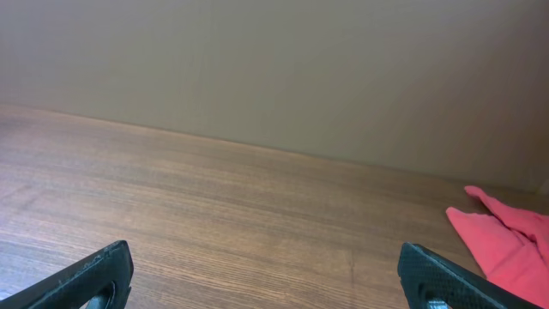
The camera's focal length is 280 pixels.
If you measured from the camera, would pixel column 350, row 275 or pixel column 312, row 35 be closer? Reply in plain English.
Pixel column 350, row 275 is the nearer one.
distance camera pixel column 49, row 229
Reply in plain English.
Maybe 34.2 cm.
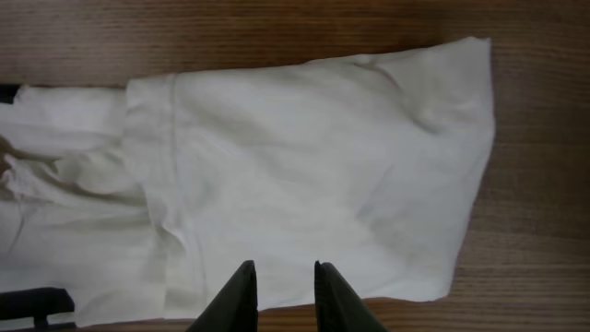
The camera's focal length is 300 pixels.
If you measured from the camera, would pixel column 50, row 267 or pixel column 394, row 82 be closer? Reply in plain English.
Pixel column 394, row 82 is the nearer one.
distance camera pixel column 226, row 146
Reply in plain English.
Maybe 18.1 cm.
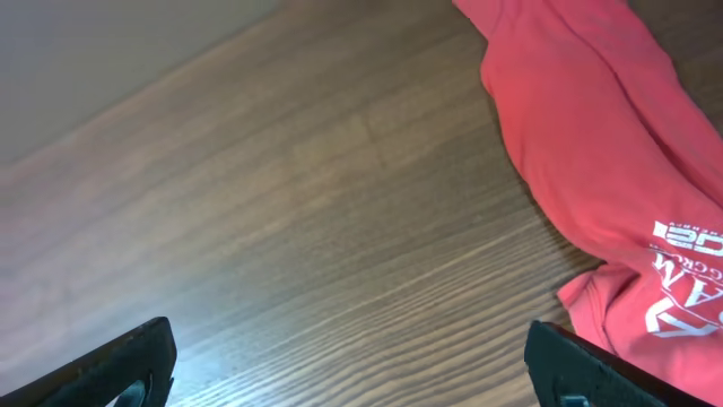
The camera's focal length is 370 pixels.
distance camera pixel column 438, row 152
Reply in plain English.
Maybe 39.7 cm.
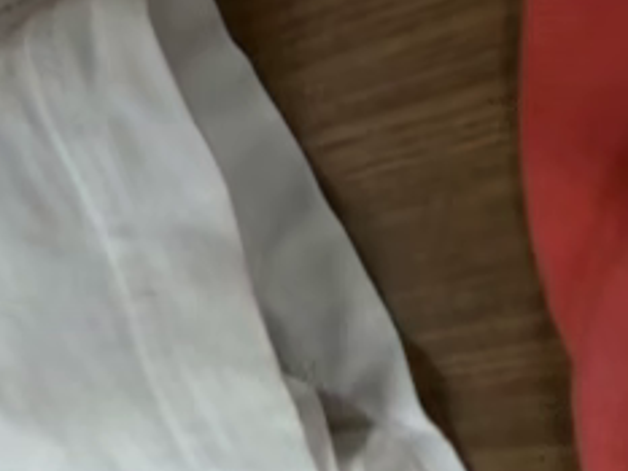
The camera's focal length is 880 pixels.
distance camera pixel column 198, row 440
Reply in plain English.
Maybe 16.5 cm.
